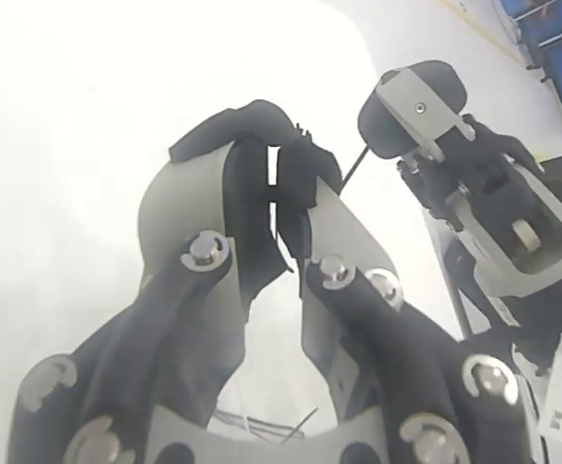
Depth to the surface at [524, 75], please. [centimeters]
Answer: 501.7 centimeters
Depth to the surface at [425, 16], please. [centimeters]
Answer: 297.7 centimeters
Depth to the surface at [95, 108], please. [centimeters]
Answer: 29.5 centimeters
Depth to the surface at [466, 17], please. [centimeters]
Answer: 379.8 centimeters
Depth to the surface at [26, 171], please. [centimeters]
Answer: 25.5 centimeters
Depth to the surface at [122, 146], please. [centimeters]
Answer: 30.5 centimeters
